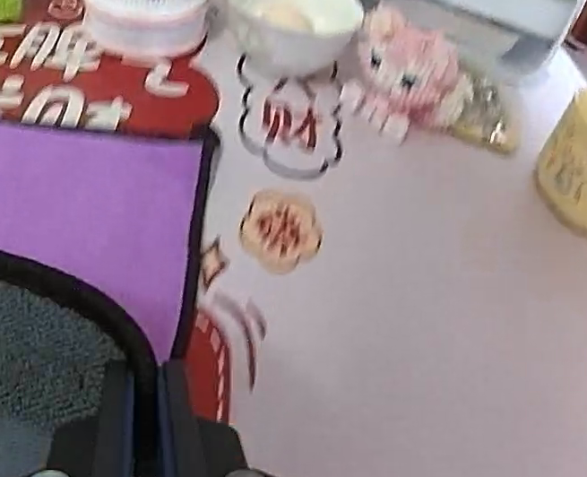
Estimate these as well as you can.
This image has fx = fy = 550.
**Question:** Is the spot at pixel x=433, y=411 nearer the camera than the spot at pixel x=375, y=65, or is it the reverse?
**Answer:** spot at pixel x=433, y=411

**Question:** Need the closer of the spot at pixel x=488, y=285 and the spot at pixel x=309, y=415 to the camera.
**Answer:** spot at pixel x=309, y=415

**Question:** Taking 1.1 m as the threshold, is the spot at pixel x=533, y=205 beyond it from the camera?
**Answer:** no

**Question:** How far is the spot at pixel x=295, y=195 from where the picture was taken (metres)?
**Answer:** 0.358

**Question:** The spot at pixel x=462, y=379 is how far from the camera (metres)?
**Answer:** 0.305

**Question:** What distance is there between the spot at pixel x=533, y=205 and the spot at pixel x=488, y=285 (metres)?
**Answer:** 0.110

